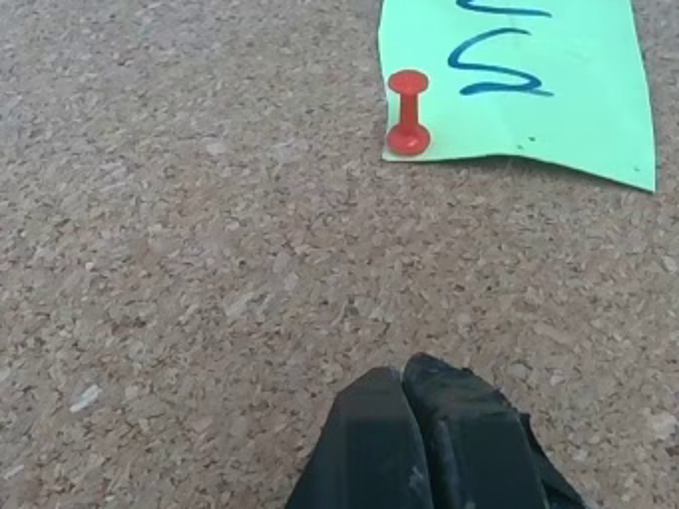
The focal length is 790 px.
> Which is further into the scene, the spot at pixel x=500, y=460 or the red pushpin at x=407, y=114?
The more distant is the red pushpin at x=407, y=114.
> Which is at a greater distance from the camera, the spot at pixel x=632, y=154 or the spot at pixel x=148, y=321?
The spot at pixel x=632, y=154 is more distant.
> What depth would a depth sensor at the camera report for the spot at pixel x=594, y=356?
Looks like 0.11 m.
